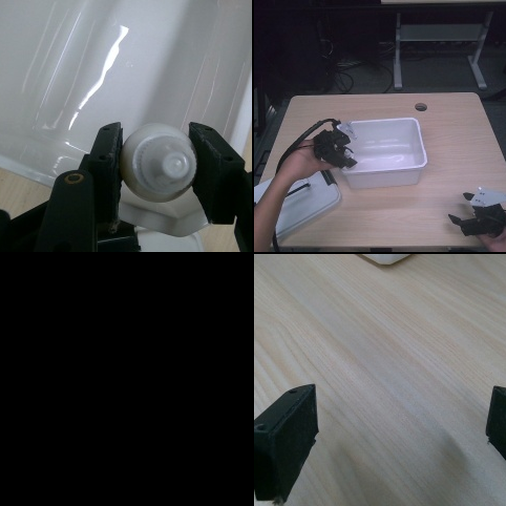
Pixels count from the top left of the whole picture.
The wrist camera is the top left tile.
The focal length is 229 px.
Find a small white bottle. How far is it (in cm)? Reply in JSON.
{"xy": [158, 163], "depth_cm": 8.1}
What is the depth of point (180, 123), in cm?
23.8
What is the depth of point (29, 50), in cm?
23.1
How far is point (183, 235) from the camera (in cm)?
10.1
